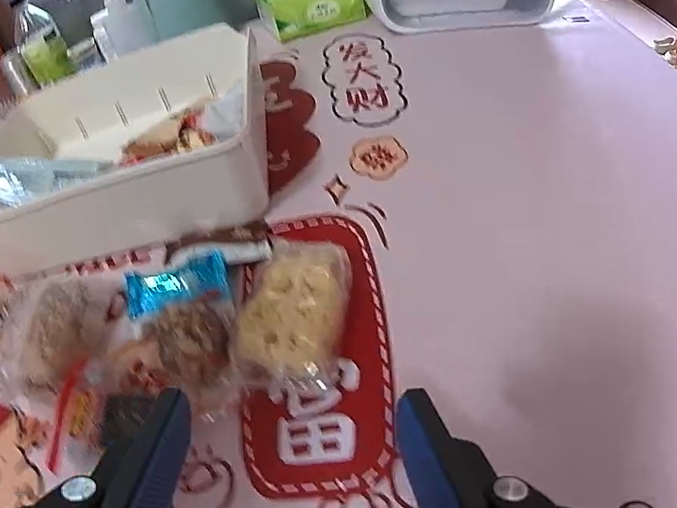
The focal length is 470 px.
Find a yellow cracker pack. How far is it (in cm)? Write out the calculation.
Pixel: (292, 309)
Edge pixels: (239, 309), (344, 324)
Size in pixels = √((344 − 239)² + (324 − 309)²) = 106 px
True size ≈ 6.5 cm
Distance = focal length × true size / size in pixels = 470 × 6.5 / 106 = 28.8 cm
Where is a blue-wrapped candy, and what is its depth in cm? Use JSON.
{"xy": [177, 286], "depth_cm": 31.3}
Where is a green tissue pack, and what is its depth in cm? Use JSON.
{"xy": [311, 4], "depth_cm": 54.1}
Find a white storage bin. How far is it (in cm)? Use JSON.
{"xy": [139, 210], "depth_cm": 34.2}
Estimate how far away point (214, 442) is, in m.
0.265
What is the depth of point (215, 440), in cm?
26.5
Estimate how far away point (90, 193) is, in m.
0.321
